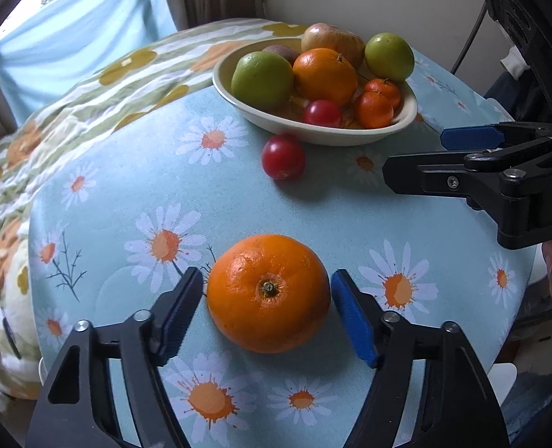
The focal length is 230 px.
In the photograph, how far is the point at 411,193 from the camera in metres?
0.089

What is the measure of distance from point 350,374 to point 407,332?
6.4 cm

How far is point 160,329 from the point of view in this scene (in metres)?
0.066

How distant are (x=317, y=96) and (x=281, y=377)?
202mm

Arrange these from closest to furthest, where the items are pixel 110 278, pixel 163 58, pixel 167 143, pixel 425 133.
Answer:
1. pixel 110 278
2. pixel 167 143
3. pixel 425 133
4. pixel 163 58

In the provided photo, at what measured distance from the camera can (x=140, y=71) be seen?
0.562 metres

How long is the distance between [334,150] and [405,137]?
8.7 centimetres

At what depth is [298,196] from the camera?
154 mm

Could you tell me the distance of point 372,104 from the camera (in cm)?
15.5

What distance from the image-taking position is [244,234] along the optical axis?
0.142m

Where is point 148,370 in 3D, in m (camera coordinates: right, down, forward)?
(-0.036, 0.044, 0.048)

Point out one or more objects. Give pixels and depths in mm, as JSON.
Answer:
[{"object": "red fruit", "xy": [283, 157], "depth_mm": 141}, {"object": "orange", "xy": [268, 293], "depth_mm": 85}]

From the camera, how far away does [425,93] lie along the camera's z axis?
238mm

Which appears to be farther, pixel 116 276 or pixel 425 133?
pixel 425 133

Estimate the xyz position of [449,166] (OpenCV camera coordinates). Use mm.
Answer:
(68, -21, 67)

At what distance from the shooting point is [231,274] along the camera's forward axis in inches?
3.50

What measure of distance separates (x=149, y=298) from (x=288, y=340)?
91mm

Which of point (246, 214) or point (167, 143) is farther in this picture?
point (167, 143)
